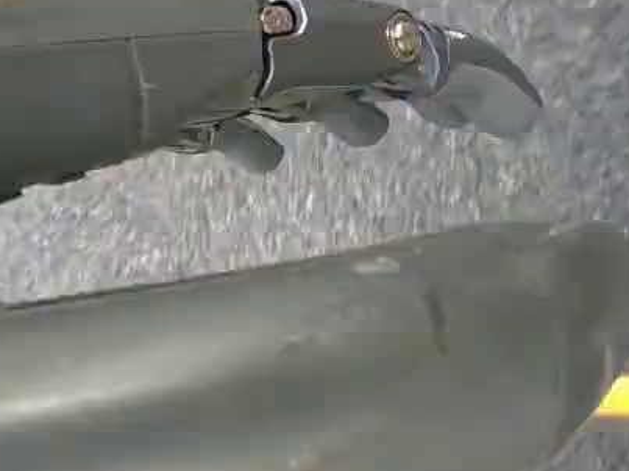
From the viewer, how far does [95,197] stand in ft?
3.179

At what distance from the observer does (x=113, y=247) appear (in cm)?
93.6

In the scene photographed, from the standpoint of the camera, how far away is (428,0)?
0.807 meters

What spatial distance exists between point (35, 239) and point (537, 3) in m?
0.751

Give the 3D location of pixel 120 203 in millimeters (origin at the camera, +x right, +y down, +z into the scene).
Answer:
(-267, -43, 950)

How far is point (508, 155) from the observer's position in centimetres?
73.5

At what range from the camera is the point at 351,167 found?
0.811 m

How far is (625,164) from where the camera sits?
2.233 feet

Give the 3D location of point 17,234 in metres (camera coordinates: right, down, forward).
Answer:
(-0.438, 0.001, 1.014)

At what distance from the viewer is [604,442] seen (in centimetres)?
63.9

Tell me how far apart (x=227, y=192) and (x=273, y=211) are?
0.077 metres

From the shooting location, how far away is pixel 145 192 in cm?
93.5

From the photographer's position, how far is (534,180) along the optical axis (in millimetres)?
717

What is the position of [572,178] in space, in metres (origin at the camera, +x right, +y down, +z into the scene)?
(0.274, -0.060, 0.701)
